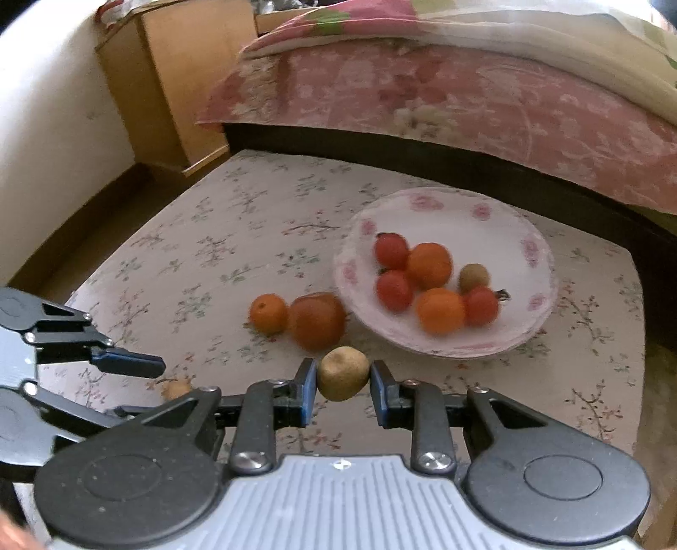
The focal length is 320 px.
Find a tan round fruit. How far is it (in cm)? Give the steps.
Location: (343, 373)
Opposite edges: (325, 355), (359, 392)
Size in the image = √((359 - 325)² + (392 - 355)²) = 50 px
Actual size ≈ 2.3 cm
Distance = focal length × actual size / size in the image = 320 × 2.3 / 50 = 14.7 cm
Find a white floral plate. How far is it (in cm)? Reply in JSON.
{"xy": [499, 229], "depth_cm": 26.6}
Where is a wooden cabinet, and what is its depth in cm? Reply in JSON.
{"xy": [169, 85], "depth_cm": 59.6}
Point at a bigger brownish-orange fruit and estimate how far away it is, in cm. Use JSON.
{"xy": [317, 320], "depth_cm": 21.4}
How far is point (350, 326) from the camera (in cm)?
24.7
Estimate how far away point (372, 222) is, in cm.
28.5
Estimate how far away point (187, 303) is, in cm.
28.2
